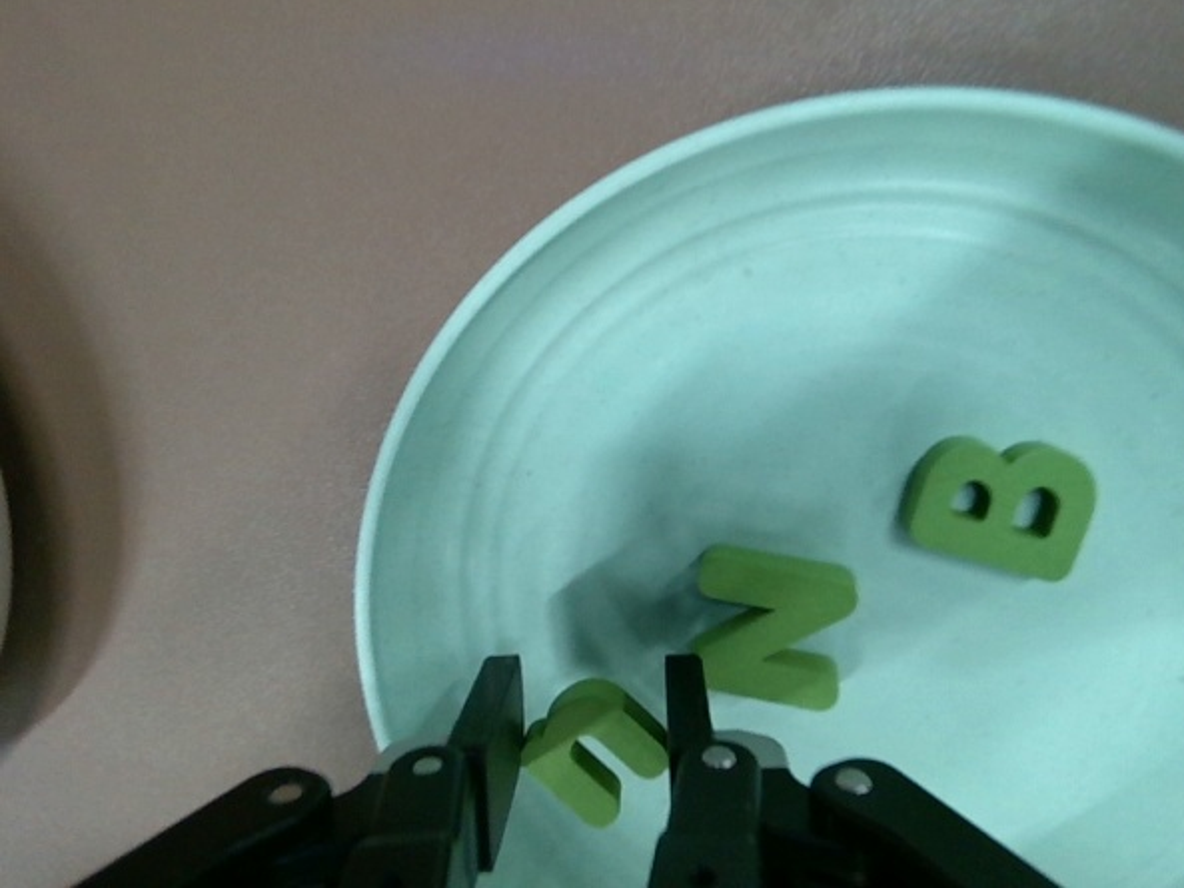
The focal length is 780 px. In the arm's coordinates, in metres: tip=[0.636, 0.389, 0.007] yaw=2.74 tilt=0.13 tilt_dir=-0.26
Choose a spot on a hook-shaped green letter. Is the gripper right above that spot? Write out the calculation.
Hook-shaped green letter: at (582, 787)
Going straight down, the gripper lands at: (593, 693)
Offset right in the picture ~ 0.000 m
Offset up in the picture ~ -0.014 m
Picture right, in the arm's axes = (cos(yaw), sin(yaw)) = (cos(2.74), sin(2.74)) = (-0.920, 0.391)
Picture up, in the arm's axes = (-sin(yaw), cos(yaw)) = (-0.391, -0.920)
Move = offset right * picture right + offset up * picture up = 0.000 * (-0.920, 0.391) + (-0.014) * (-0.391, -0.920) = (0.005, 0.013) m
Target = tip + move = (0.636, 0.389) + (0.005, 0.013) = (0.641, 0.402) m
Length of the move = sqrt(0.005**2 + 0.013**2) = 0.014 m
Lined up (within 0.02 m)? 0.014 < 0.02, so yes
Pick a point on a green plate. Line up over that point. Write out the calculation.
Green plate: at (400, 509)
Going straight down, the gripper lands at: (593, 693)
Offset right in the picture ~ -0.039 m
Offset up in the picture ~ 0.040 m
Picture right, in the arm's axes = (cos(yaw), sin(yaw)) = (cos(2.74), sin(2.74)) = (-0.920, 0.391)
Picture up, in the arm's axes = (-sin(yaw), cos(yaw)) = (-0.391, -0.920)
Move = offset right * picture right + offset up * picture up = -0.039 * (-0.920, 0.391) + 0.040 * (-0.391, -0.920) = (0.020, -0.052) m
Target = tip + move = (0.636, 0.389) + (0.020, -0.052) = (0.656, 0.337) m
Length of the move = sqrt(0.020**2 + (-0.052)**2) = 0.056 m
Lined up before the move (within 0.02 m)? 0.056 >= 0.02, so no
